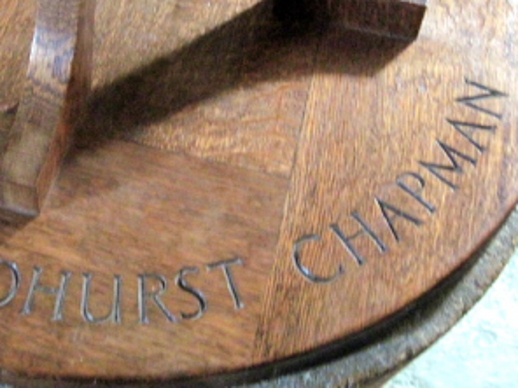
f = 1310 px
Q1. Say the depth of the carved letter seen at <48, 292>. Report lengths in inches. Number only.
A1. 34.9

Q2. Give the depth of pixel <104, 142> relative to the camera. Report lengths in inches. Number only.
A2. 38.2

Q3. What's the depth to pixel <321, 91>? Report lengths in inches. Number only.
A3. 39.2

Q4. How far does the camera sit from pixel <266, 109>? Report lengths in inches. Number only.
A4. 38.9

Q5. From the carved letter seen at <48, 292>, how far is pixel <321, 91>? Report lengths in inches. Number only.
A5. 10.6

Q6. Can you tell how far pixel <39, 296> is from the camera? Report lengths in inches. Number only.
A6. 34.8

